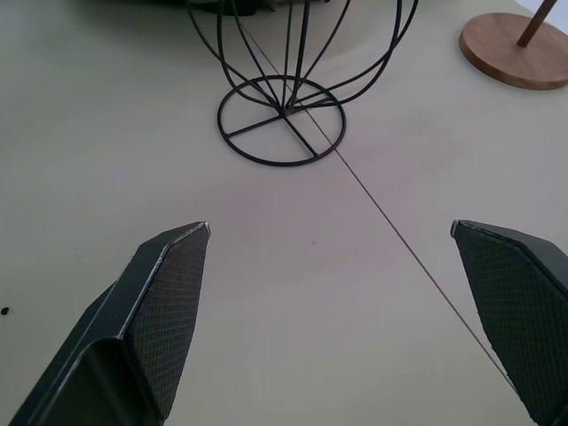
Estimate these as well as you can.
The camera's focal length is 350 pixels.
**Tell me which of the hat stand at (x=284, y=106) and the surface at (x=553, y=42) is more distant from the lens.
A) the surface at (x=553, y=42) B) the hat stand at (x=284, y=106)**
A

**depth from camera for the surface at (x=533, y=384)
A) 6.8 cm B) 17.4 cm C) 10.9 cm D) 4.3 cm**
A

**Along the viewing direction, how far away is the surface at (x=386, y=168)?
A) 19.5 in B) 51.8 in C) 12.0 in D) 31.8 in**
C

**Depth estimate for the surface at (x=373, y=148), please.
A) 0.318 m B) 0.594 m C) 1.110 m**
A

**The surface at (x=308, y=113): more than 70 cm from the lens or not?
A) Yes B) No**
B

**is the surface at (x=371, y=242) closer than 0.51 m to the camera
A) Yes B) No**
A

